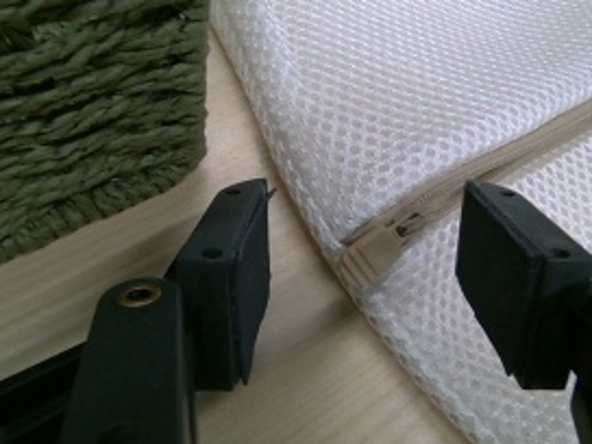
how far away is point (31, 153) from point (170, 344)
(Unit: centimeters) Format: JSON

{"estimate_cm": 6}

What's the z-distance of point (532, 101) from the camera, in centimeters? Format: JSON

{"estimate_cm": 15}

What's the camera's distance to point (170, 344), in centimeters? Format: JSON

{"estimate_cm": 6}

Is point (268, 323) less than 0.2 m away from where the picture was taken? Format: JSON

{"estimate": true}

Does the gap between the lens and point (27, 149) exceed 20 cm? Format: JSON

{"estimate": false}

